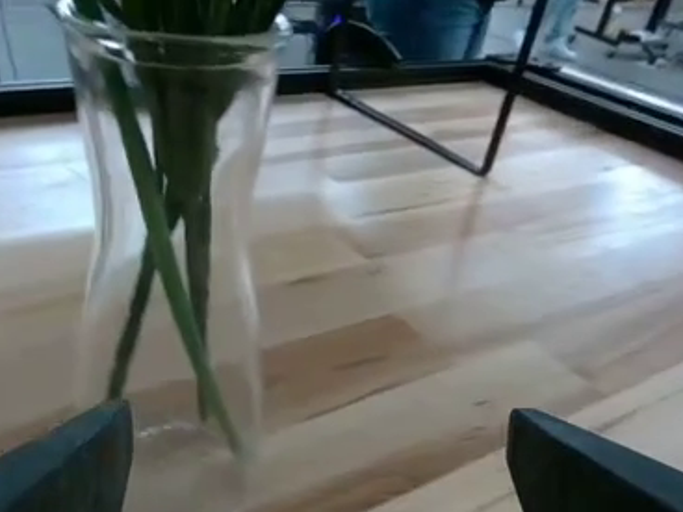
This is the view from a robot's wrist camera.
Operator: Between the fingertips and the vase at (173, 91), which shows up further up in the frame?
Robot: The vase at (173, 91) is further up in the frame.
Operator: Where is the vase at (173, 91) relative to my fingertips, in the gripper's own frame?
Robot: Move the gripper 30 millimeters left, 59 millimeters up and 28 millimeters forward.
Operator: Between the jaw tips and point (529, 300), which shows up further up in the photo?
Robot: Point (529, 300) is further up in the photo.
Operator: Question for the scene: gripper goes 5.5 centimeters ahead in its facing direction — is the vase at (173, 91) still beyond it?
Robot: Nope.
